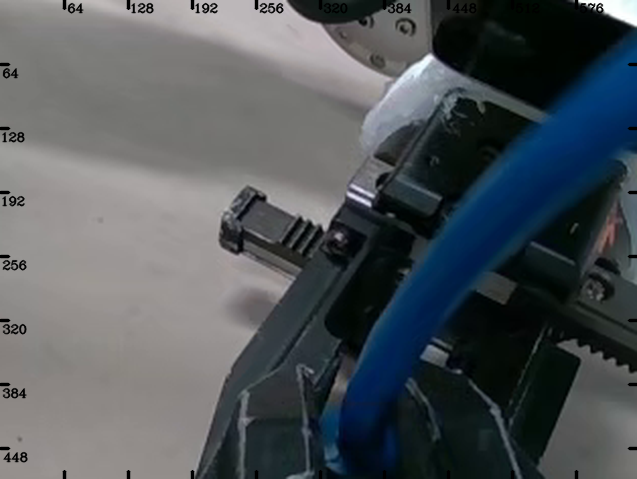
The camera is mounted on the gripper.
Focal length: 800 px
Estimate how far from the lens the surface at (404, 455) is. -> 3.0in
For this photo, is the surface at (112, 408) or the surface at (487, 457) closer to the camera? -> the surface at (487, 457)
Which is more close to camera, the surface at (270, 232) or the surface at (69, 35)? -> the surface at (270, 232)
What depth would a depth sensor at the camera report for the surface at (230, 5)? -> 11.6in
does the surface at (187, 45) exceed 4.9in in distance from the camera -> yes
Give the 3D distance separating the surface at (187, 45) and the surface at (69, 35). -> 1.5in
